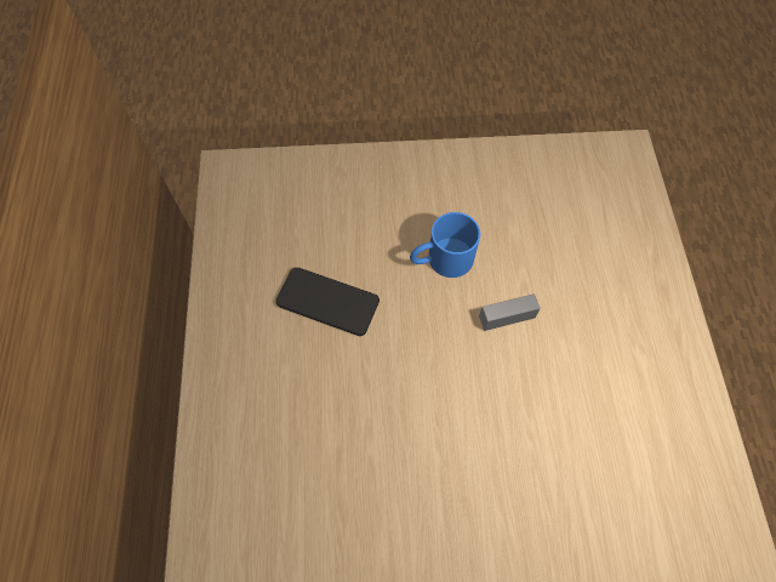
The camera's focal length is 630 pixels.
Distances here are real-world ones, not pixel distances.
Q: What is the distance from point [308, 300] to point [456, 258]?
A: 24.2 centimeters
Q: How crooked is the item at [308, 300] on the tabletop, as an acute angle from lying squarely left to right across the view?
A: 21°
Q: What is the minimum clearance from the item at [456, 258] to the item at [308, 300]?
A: 7.6 centimeters
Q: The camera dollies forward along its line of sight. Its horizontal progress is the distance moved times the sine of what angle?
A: 26°
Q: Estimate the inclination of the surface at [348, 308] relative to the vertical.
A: 90°
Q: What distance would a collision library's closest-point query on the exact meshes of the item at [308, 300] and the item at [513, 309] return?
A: 16.0 centimeters
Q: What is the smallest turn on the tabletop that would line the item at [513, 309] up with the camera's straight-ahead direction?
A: 75°
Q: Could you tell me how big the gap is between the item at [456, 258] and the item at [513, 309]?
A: 7.5 centimeters
